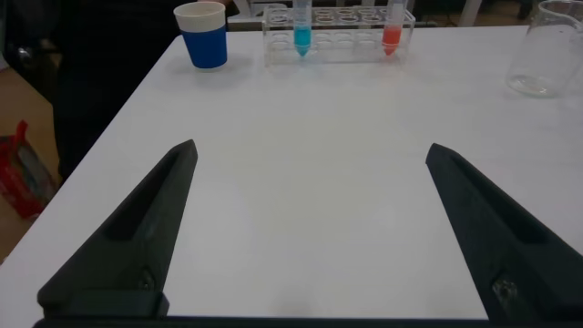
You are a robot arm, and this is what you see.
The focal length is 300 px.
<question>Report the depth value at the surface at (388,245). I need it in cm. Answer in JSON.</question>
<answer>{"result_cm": 25.0}</answer>
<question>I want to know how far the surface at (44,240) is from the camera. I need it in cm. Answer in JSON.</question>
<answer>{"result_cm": 26.1}</answer>
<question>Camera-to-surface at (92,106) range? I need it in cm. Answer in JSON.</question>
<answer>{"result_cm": 70.0}</answer>
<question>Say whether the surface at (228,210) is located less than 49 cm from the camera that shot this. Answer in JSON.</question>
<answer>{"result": true}</answer>
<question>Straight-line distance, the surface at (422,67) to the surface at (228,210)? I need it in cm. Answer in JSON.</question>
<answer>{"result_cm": 39.9}</answer>
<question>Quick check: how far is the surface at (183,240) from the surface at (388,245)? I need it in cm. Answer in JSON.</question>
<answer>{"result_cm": 17.7}</answer>
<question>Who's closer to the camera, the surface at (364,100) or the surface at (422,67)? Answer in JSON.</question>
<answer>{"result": "surface at (364,100)"}</answer>
